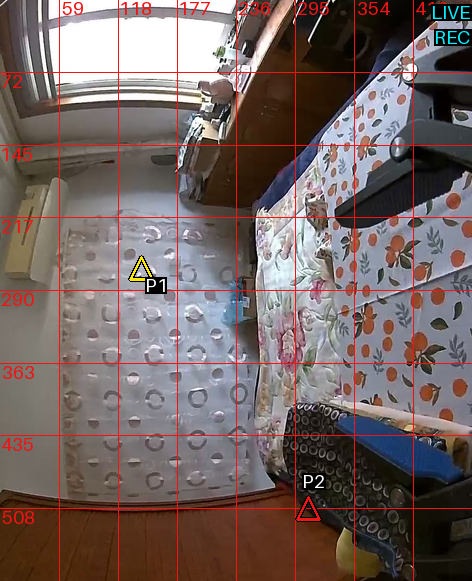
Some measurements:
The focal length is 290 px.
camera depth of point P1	2.10m
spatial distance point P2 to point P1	1.88m
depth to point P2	0.84m
